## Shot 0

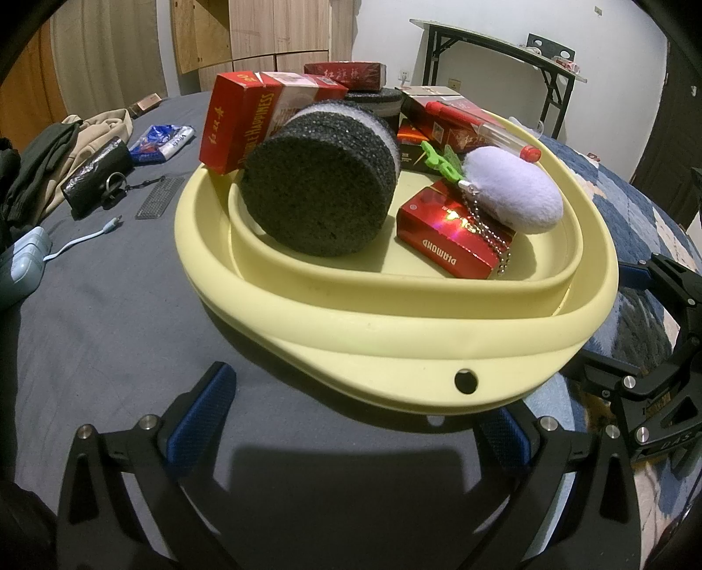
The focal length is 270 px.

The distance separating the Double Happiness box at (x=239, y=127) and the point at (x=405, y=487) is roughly 0.17 m.
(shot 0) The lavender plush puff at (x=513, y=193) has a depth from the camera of 0.10 m.
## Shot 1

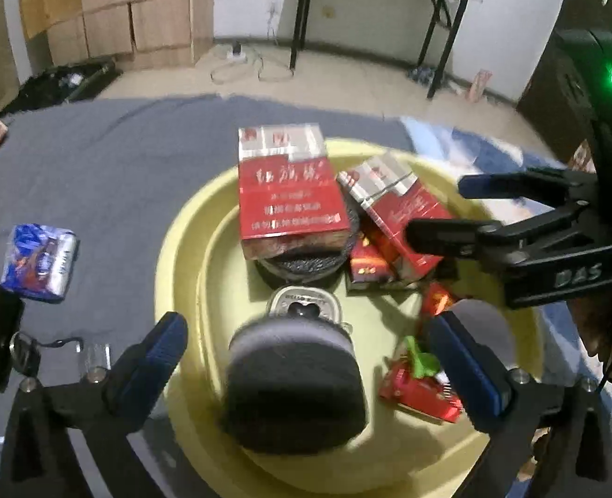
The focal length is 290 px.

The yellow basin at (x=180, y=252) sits 0.16 m from the camera.
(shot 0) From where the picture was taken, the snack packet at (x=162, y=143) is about 0.20 m away.
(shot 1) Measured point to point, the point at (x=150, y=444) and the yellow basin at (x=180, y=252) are 0.13 m apart.
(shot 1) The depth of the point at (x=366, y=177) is 0.19 m.
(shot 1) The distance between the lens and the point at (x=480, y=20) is 1.21 m.
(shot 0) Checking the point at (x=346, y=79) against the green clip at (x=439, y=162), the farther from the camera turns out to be the point at (x=346, y=79).
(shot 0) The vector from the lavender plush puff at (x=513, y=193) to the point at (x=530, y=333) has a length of 0.06 m.
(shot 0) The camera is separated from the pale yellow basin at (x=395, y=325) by 0.07 m.
